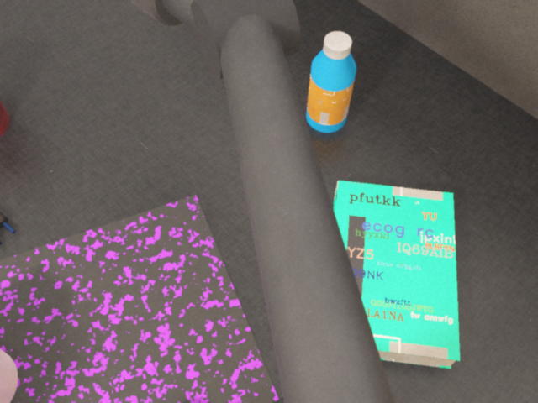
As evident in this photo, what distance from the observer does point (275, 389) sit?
1.887 feet

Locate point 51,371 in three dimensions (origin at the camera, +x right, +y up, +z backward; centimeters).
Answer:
(-21.7, -17.0, -58.0)

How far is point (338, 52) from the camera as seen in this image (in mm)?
632

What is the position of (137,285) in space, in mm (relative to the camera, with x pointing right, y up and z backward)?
(-142, -91, -627)

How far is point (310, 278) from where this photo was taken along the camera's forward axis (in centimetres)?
26.4

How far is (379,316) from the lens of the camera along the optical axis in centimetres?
58.3

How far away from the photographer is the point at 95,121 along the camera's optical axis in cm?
74.1

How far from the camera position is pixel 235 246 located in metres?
0.654

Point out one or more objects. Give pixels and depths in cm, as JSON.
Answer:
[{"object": "bottle", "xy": [331, 84], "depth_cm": 66.0}]

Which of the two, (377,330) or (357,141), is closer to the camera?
(377,330)

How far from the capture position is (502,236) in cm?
66.5

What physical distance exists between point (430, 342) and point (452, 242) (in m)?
0.116

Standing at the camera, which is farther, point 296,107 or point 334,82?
point 334,82

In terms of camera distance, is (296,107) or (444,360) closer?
(296,107)

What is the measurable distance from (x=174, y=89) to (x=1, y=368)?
40.1 centimetres

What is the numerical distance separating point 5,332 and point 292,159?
43.2 cm

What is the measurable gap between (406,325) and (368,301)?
0.142ft

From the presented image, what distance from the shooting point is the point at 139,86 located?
772 mm
